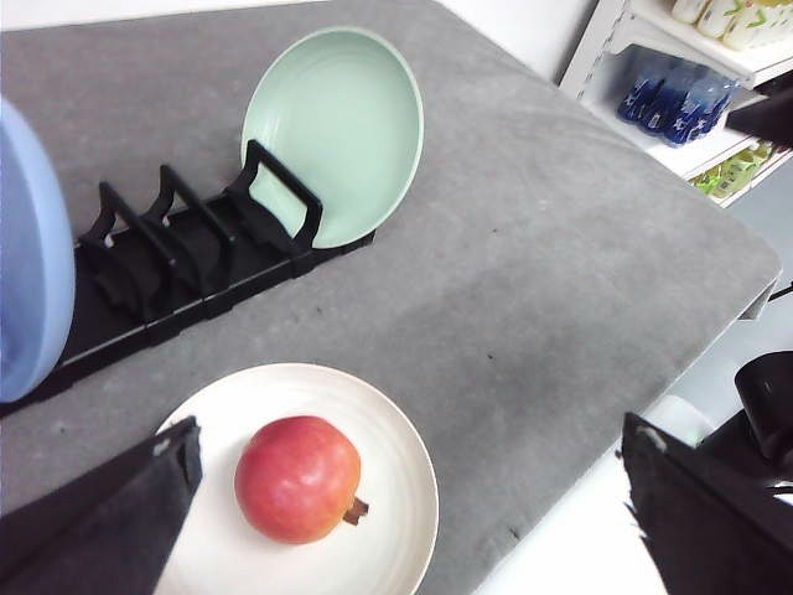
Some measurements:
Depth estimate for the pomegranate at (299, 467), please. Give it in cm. 34.3cm
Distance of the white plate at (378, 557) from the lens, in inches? 15.2in
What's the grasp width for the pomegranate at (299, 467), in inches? 3.0in
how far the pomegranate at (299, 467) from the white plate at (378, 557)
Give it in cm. 9.7cm
